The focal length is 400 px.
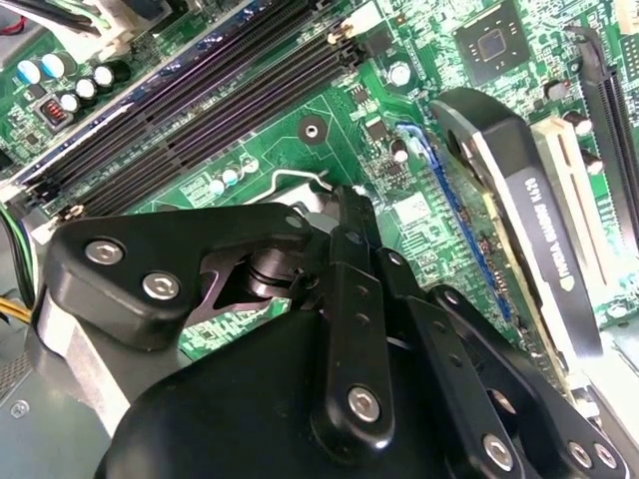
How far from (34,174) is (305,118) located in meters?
0.108

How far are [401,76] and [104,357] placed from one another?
0.432 feet

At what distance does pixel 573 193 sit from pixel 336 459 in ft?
0.465

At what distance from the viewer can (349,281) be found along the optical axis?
95 millimetres

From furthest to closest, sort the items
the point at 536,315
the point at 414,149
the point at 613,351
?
1. the point at 613,351
2. the point at 414,149
3. the point at 536,315

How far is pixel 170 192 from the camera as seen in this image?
0.173m

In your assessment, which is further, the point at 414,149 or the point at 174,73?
the point at 414,149

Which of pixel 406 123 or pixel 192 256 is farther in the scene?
pixel 406 123

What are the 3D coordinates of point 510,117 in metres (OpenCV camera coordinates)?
(0.044, -0.027, 0.090)

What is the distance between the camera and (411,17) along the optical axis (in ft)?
0.450

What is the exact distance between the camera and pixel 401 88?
14.9 cm

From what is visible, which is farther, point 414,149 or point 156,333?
point 414,149

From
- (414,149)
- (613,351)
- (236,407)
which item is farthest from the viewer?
(613,351)

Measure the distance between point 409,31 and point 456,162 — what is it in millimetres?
58

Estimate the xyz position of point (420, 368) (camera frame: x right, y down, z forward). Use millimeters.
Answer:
(22, 28, 85)

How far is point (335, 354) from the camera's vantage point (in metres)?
0.071

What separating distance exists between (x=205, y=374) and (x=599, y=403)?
0.625 feet

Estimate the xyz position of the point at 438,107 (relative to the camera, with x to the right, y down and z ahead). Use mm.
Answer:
(36, -39, 117)

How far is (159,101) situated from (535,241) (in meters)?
0.135

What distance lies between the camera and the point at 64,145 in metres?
0.145

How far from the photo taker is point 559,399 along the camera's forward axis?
94 millimetres

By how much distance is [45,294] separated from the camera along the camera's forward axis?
0.073 meters

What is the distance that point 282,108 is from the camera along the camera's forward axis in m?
0.151
